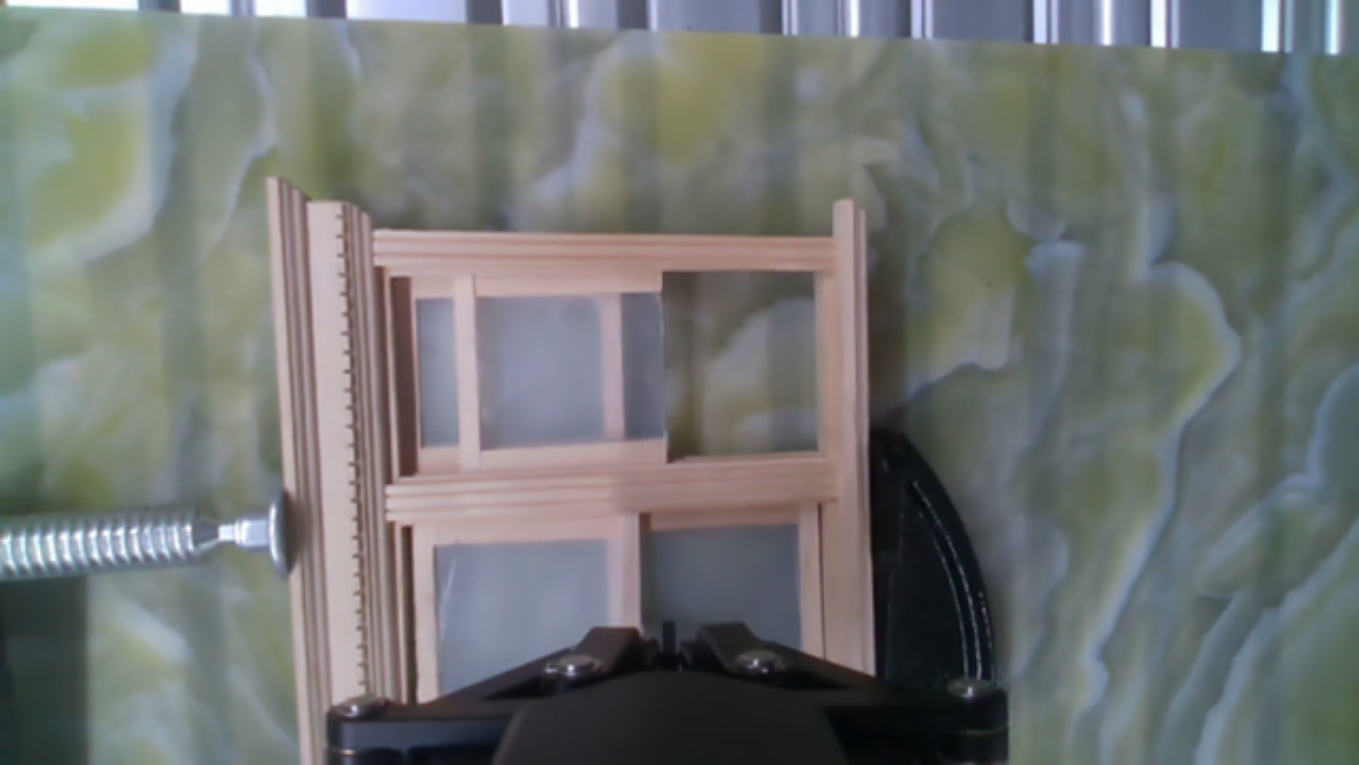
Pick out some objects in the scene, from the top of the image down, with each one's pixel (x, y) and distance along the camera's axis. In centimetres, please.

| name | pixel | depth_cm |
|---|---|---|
| wooden miniature window frame | [372, 506] | 23.9 |
| metal screw | [45, 545] | 22.2 |

